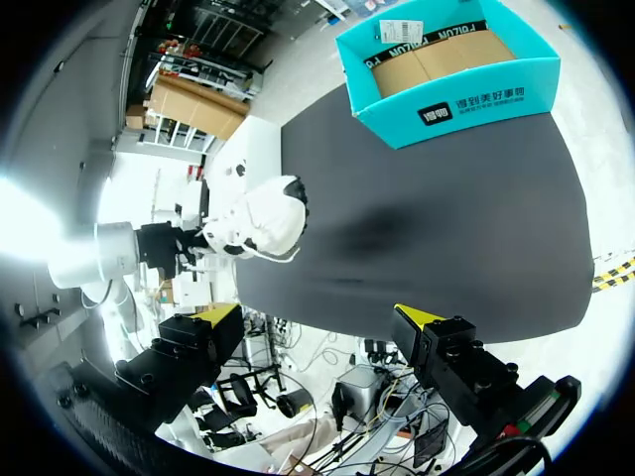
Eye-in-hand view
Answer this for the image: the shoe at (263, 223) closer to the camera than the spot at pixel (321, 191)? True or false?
true
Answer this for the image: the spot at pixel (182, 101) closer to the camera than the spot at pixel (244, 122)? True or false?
false
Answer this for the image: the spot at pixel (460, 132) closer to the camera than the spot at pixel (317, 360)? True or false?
true
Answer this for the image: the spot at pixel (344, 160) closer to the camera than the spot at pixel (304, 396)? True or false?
true
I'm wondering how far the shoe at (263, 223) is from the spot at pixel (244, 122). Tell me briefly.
589 mm or so.
